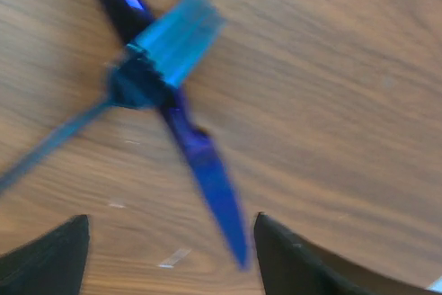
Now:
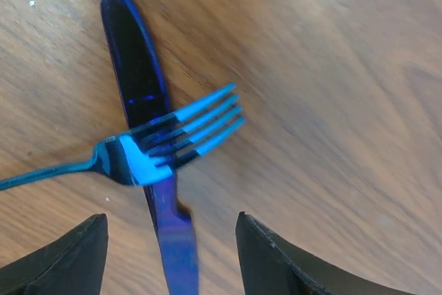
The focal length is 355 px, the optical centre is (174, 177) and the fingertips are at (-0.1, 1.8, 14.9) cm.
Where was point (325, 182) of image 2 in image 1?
[316, 58]
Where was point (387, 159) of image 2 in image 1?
[363, 15]
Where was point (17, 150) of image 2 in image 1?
[41, 117]
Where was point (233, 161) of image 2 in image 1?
[229, 66]
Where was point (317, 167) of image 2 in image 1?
[302, 45]
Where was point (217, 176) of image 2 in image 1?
[221, 87]
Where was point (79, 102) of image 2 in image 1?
[82, 53]
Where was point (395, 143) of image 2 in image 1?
out of view
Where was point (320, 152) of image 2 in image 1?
[298, 28]
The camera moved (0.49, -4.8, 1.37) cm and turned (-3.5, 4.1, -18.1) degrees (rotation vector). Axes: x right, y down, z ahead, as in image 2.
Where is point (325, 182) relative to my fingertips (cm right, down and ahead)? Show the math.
In image 1: (316, 58)
Lens distortion: small
Corrected for the turn = (316, 58) rotated by (3.5, -4.1, 18.1) degrees = (323, 84)
Disparity in y = 84 - 182 = -98 px
Pixels from centre = 84 - 177 = -93 px
Depth = (focal length * move down - pixels from centre * move ahead) / disparity = (355 * (-4.8) - (-93) * 1.37) / (-98) = (-1704 - (-127.41)) / (-98) = -1576.59 / (-98) = 16.1 cm
Right of the camera = (x - centre x) * depth / focal length = (325 - 174) * 16.1 / 355 = 6.8 cm
Down from the camera = (y - centre y) * depth / focal length = (182 - 177) * 16.1 / 355 = 0.2 cm
Offset = (right, down, depth) - fingertips = (6.8, 0.2, 16.1) - (-0.1, 1.8, 14.9) = (6.9, -1.6, 1.2) cm
Between the fingers? no
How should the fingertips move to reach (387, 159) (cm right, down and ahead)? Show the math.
In image 1: (363, 15)
Lens distortion: small
Corrected for the turn = (363, 15) rotated by (3.5, -4.1, 18.1) degrees = (379, 58)
Disparity in y = 58 - 159 = -101 px
Pixels from centre = 58 - 177 = -119 px
Depth = (focal length * move down - pixels from centre * move ahead) / disparity = (355 * (-4.8) - (-119) * 1.37) / (-101) = (-1704 - (-163.03)) / (-101) = -1540.97 / (-101) = 15.3 cm
Right of the camera ~ 9.4 cm
Down from the camera ~ -0.8 cm
Offset = (right, down, depth) - fingertips = (9.4, -0.8, 15.3) - (-0.1, 1.8, 14.9) = (9.5, -2.6, 0.4) cm
Between the fingers? no
